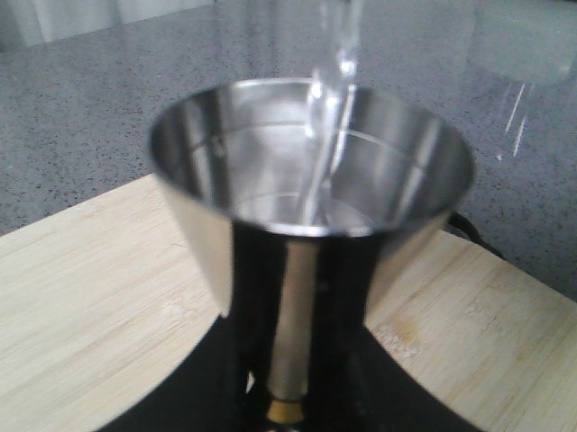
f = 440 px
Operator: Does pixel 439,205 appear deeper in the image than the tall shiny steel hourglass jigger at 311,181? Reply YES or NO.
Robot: NO.
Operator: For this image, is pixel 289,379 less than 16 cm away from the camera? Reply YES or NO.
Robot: YES.
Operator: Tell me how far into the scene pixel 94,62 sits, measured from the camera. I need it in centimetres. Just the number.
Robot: 47.9
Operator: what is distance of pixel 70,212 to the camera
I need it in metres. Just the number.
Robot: 0.268
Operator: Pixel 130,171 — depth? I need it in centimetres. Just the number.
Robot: 33.1
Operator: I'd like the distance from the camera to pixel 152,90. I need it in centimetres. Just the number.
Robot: 43.2
